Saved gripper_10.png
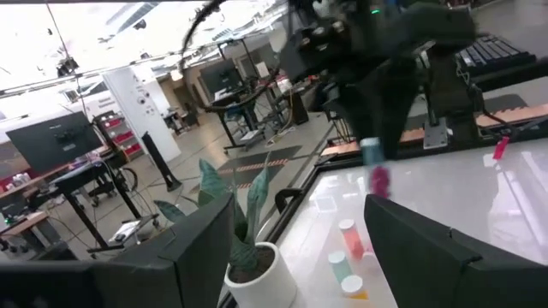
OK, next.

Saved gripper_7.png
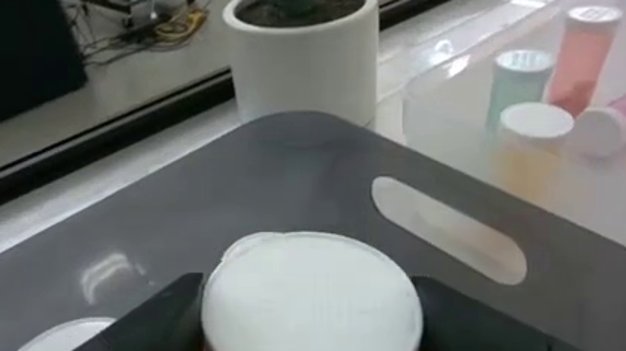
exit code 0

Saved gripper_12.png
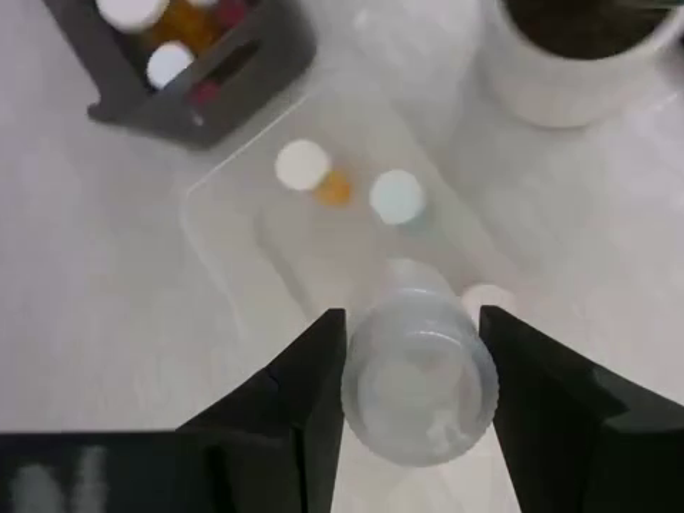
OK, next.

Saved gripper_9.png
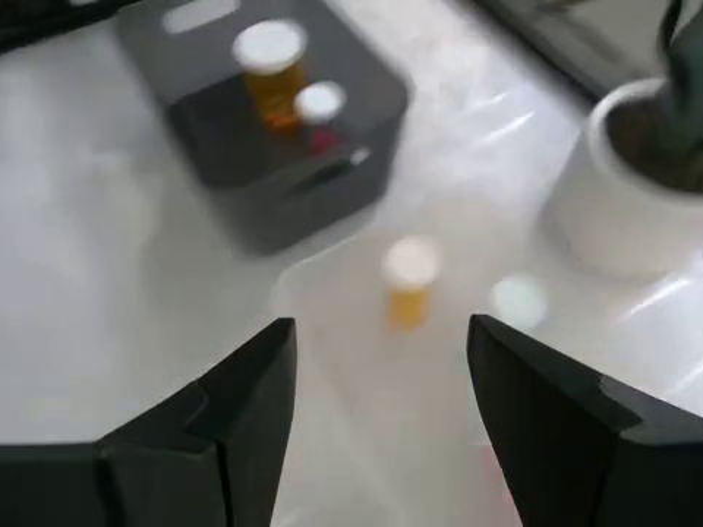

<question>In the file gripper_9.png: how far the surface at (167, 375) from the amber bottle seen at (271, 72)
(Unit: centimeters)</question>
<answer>20.2</answer>
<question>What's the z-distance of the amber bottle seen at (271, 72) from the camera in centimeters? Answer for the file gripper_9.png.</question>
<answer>31.4</answer>
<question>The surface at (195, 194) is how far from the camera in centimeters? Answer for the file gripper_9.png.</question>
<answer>34.6</answer>
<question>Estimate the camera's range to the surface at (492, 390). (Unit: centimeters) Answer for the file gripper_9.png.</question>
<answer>9.3</answer>
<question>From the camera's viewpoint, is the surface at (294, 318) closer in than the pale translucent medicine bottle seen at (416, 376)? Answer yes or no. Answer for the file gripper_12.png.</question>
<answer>no</answer>
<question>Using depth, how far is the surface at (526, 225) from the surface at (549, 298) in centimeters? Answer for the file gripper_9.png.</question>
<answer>5.5</answer>
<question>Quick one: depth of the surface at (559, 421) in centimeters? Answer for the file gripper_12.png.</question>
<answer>6.6</answer>
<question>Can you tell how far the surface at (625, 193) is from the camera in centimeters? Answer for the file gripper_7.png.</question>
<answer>25.6</answer>
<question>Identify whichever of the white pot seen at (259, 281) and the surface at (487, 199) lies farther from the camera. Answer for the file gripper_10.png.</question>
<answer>surface at (487, 199)</answer>
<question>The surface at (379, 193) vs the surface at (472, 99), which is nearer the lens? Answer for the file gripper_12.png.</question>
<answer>surface at (379, 193)</answer>
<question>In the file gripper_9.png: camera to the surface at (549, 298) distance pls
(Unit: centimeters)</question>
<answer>29.4</answer>
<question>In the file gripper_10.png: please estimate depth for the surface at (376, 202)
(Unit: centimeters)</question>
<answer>9.8</answer>
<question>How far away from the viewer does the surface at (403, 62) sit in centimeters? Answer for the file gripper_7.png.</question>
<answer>39.5</answer>
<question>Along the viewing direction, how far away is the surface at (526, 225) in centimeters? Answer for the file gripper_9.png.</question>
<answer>32.1</answer>
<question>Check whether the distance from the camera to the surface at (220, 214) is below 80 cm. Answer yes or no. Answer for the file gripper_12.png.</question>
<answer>yes</answer>
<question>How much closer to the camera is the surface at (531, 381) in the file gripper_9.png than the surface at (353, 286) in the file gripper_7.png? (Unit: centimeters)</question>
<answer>2.3</answer>
